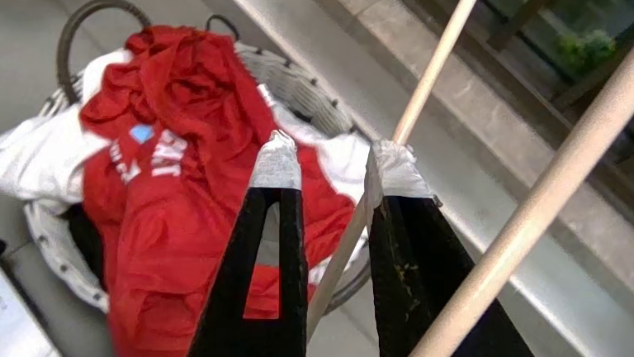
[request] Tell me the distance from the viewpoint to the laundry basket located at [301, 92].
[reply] 26.8 inches.
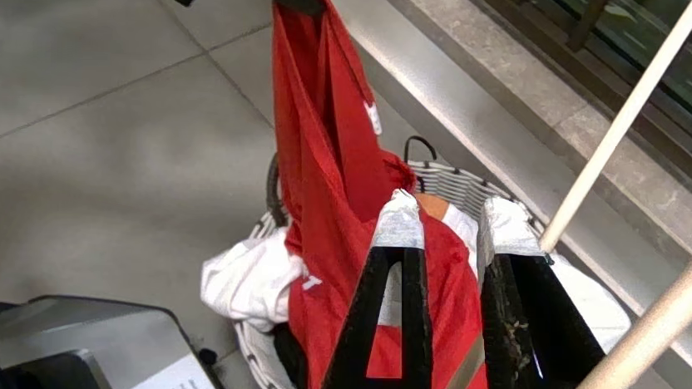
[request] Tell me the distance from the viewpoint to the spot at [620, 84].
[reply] 31.4 inches.
